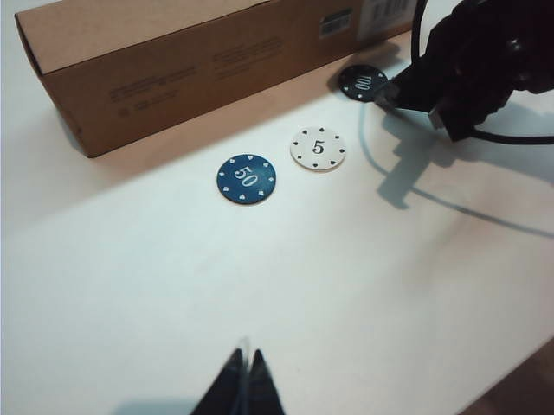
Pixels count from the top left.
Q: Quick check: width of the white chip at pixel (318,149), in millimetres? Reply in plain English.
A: Looks like 37 mm.
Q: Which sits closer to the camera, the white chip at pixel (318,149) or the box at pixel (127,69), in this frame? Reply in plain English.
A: The box sits closer.
